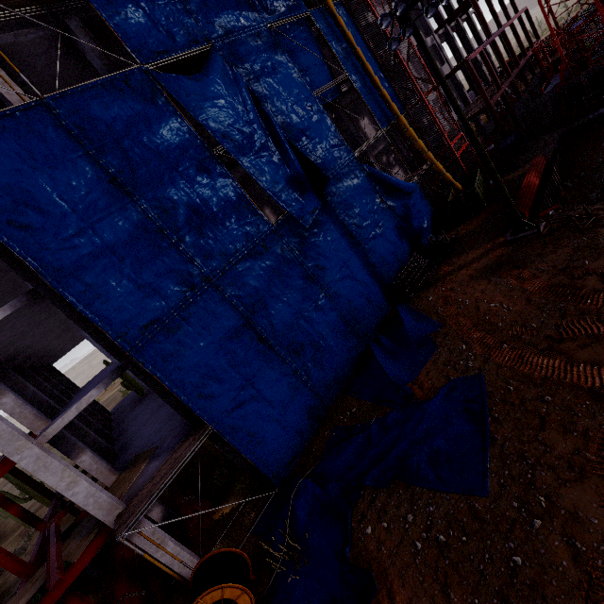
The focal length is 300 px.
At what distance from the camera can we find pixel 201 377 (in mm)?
11336

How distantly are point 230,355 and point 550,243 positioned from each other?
47.1 feet

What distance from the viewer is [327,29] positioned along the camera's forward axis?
61.4ft

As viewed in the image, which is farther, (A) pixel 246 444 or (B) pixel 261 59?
(B) pixel 261 59

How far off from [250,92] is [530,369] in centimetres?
1619

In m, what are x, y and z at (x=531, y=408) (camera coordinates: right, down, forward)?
(6.36, 2.94, 8.35)

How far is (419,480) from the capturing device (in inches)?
344

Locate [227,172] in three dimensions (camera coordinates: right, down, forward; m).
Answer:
(-3.27, -5.73, 13.34)

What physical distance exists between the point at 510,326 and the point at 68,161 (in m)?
16.4

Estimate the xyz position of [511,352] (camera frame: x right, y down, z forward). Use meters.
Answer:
(7.00, 1.69, 10.12)

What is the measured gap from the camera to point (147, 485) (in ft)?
35.7

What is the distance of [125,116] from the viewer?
11398 mm

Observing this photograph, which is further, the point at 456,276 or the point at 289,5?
the point at 289,5

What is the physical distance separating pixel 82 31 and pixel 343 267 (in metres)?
15.3

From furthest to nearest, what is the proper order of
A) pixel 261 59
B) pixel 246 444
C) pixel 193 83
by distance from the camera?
pixel 261 59 → pixel 193 83 → pixel 246 444

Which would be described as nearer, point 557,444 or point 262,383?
point 557,444

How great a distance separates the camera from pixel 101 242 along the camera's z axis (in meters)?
10.3

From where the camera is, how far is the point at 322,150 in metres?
16.7

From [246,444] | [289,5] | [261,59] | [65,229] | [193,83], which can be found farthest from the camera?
[289,5]

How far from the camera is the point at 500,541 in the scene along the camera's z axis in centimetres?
660

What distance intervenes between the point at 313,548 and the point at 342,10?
2876 cm

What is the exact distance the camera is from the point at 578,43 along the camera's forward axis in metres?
22.6

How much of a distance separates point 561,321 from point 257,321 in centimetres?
1078
